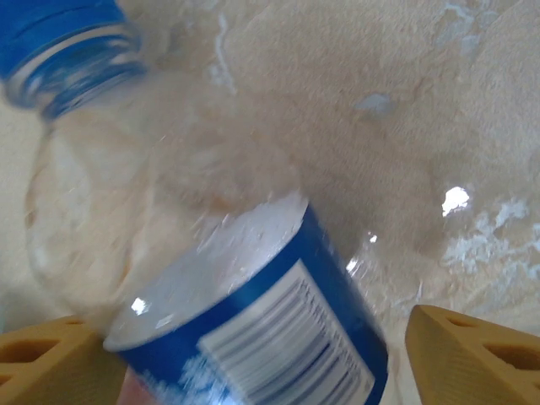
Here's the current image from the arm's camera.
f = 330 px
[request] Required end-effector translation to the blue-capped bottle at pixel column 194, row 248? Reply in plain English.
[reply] 1 cm to the left, 4 cm up and 2 cm back, gripper frame.
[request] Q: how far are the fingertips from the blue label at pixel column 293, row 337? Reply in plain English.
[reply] My estimate: 3 cm.
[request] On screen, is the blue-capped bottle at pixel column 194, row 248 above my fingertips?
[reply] Yes.
